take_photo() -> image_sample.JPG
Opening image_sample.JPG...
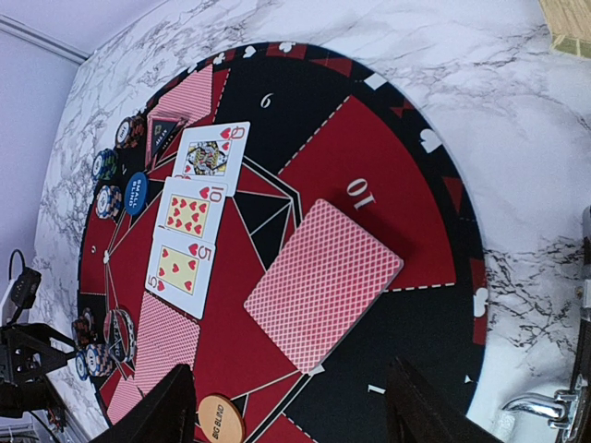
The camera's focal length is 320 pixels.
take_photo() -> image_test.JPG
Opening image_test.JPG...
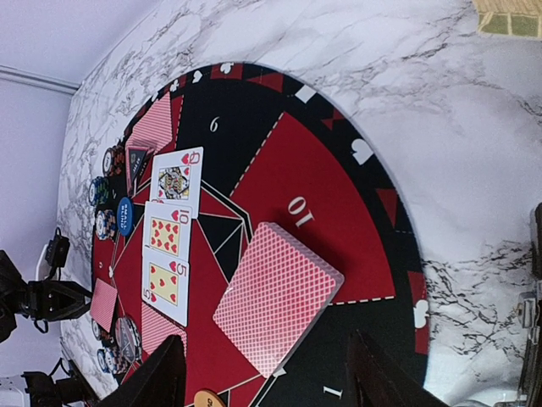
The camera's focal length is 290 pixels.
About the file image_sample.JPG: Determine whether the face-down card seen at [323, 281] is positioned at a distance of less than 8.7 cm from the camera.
No.
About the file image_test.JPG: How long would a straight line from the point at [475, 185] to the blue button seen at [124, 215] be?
Around 35.1 cm.
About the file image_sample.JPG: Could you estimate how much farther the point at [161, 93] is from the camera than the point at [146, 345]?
The point at [161, 93] sits 5.9 cm further back.
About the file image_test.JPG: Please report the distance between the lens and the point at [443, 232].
Roughly 13.0 cm from the viewpoint.
